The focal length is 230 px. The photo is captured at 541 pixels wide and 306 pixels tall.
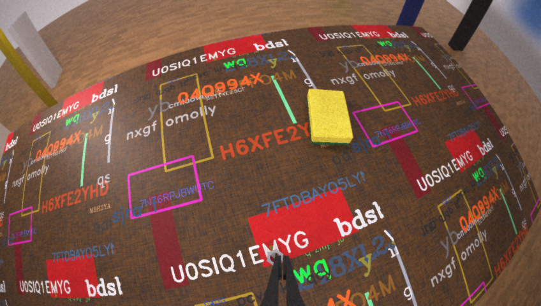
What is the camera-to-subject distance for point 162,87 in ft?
1.31

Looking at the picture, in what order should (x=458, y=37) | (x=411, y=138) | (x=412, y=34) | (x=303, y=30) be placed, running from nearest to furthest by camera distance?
1. (x=411, y=138)
2. (x=303, y=30)
3. (x=412, y=34)
4. (x=458, y=37)

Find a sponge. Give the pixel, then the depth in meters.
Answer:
(328, 117), 0.340 meters

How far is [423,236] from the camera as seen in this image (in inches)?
10.82

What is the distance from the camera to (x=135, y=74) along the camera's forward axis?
1.386ft

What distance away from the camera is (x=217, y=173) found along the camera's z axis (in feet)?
1.05

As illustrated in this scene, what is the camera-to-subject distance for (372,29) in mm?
525

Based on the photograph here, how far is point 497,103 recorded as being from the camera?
138.3 centimetres

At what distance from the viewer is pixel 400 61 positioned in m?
0.46

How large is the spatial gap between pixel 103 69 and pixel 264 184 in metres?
1.90

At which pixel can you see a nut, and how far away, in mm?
(274,252), 261 mm

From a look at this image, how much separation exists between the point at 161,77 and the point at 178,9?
6.599 ft

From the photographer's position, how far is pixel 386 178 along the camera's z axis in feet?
1.05

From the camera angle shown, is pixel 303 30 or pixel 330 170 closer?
pixel 330 170

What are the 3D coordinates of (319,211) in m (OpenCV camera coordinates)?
(0.067, 0.081, 0.296)

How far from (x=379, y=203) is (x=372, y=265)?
9.2 cm

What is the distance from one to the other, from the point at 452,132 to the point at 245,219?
17.59 inches

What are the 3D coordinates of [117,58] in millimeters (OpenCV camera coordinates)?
(-1283, -787, 1463)

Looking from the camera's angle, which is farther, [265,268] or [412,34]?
[412,34]
